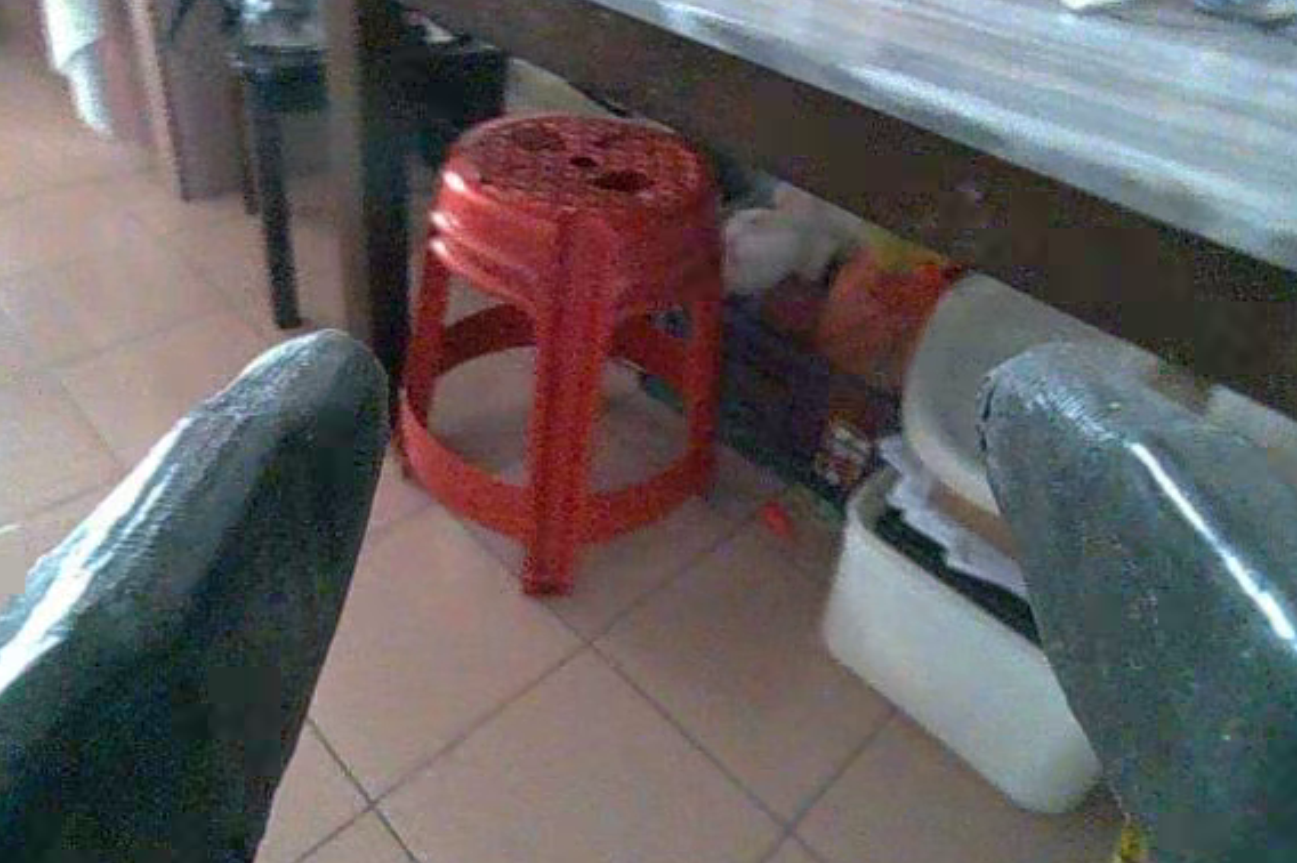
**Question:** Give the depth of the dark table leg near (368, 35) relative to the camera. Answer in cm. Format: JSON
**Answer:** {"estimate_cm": 93.3}

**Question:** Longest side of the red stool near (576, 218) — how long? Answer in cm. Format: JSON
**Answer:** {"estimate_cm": 52.9}

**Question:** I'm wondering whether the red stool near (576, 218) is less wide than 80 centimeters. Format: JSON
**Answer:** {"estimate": true}

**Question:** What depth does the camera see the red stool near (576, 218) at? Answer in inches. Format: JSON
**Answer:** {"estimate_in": 34.3}

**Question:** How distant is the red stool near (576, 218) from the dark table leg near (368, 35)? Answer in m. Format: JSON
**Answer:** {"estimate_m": 0.291}

